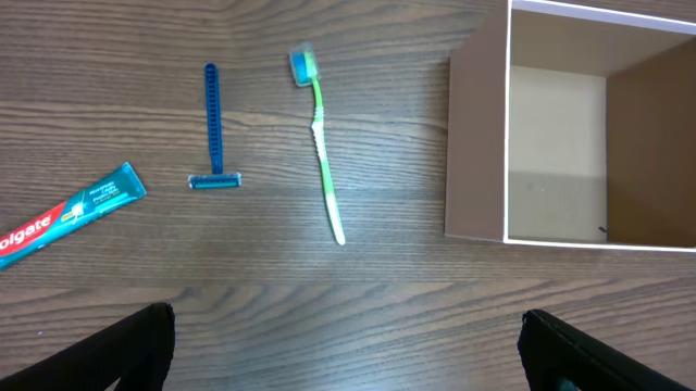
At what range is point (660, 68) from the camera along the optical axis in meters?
0.329

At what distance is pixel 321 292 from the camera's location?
0.328 meters

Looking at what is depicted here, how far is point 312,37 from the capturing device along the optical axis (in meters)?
0.343

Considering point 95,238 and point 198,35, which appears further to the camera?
point 198,35

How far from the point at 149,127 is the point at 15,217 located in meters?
0.131

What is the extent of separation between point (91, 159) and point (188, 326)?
17.0 centimetres

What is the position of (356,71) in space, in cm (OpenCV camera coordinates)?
(0.7, -12.4, 34.7)

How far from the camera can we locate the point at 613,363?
0.065m

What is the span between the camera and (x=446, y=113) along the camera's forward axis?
35.8 cm

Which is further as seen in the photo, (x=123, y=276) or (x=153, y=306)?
(x=123, y=276)

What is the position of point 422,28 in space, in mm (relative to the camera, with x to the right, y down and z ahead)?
(75, -172, 360)

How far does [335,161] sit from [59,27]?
271 millimetres

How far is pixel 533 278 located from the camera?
0.360m

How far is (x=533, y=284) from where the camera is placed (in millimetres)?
360

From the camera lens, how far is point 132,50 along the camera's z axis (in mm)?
317

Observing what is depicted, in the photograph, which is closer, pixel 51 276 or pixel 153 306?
pixel 153 306

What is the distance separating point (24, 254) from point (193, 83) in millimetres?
198
